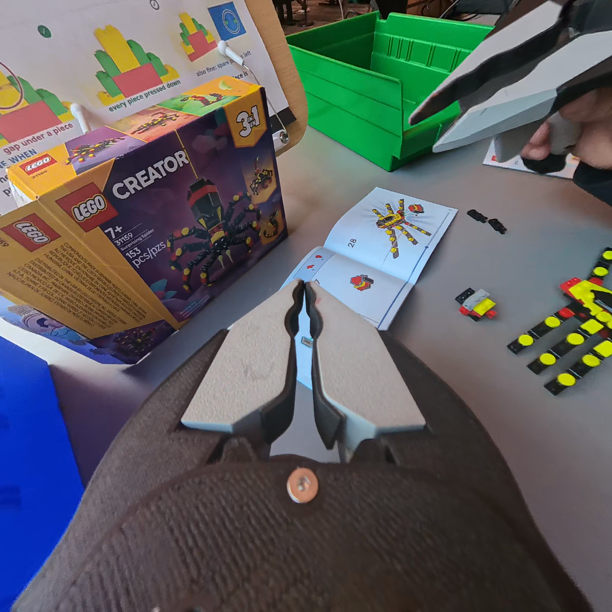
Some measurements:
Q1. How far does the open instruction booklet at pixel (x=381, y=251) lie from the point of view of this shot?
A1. Approximately 0.259 m.

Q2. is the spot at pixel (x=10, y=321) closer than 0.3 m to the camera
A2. Yes.

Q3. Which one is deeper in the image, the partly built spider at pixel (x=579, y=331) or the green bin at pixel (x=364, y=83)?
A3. The green bin.

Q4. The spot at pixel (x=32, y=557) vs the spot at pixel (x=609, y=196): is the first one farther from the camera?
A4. No.

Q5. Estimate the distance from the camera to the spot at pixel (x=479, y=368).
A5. Approximately 0.197 m.

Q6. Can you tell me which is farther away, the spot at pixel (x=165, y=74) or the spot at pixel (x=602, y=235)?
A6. The spot at pixel (x=602, y=235).

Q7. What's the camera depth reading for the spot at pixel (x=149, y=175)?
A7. Approximately 0.155 m.

